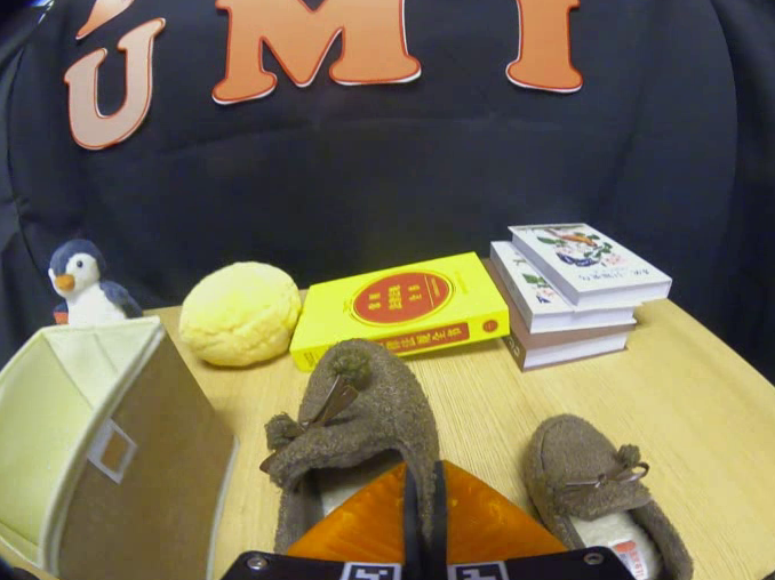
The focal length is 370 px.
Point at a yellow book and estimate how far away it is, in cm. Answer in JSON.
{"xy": [423, 305], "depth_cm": 45.0}
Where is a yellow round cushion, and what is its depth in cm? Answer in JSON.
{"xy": [240, 305], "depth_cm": 38.6}
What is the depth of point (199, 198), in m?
0.580
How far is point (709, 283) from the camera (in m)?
0.771
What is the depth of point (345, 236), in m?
0.667
